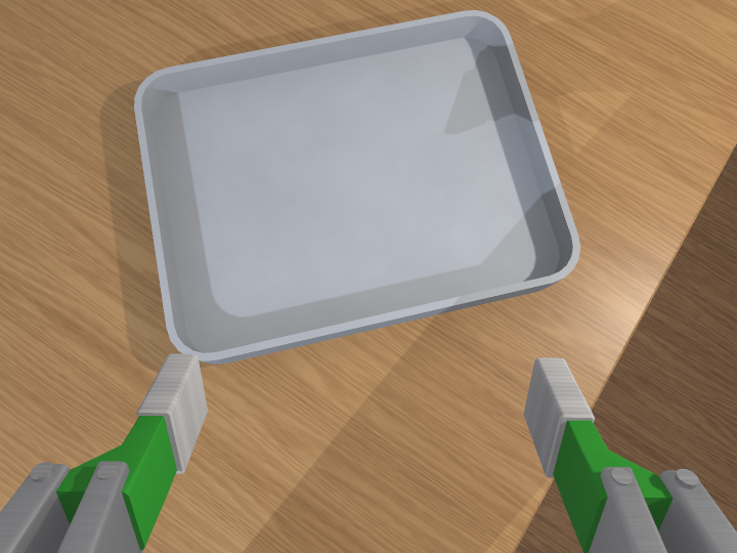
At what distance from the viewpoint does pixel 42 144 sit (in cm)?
34.9

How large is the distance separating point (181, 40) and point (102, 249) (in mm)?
157

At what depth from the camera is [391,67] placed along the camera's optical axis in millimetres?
364

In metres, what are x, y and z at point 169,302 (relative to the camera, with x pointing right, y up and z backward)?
(-0.114, -0.015, -0.301)

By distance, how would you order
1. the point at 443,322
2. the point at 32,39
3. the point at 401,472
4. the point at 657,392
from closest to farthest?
the point at 401,472 → the point at 443,322 → the point at 32,39 → the point at 657,392

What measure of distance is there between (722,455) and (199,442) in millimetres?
1324

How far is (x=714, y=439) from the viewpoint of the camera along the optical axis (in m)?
1.22

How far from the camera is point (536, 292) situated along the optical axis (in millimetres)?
331

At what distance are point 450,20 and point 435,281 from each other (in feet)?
0.57

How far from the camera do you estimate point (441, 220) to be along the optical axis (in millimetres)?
338

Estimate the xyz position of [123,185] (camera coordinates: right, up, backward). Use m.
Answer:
(-0.160, 0.059, -0.344)

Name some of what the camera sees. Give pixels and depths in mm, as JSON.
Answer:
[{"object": "tray", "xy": [348, 185], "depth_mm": 343}]

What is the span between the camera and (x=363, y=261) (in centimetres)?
33.1

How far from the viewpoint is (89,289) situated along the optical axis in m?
0.33

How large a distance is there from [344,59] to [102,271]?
8.37 inches

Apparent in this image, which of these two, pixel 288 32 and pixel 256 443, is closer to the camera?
pixel 256 443

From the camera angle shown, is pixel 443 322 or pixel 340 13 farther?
pixel 340 13

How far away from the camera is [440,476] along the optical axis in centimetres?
30.5
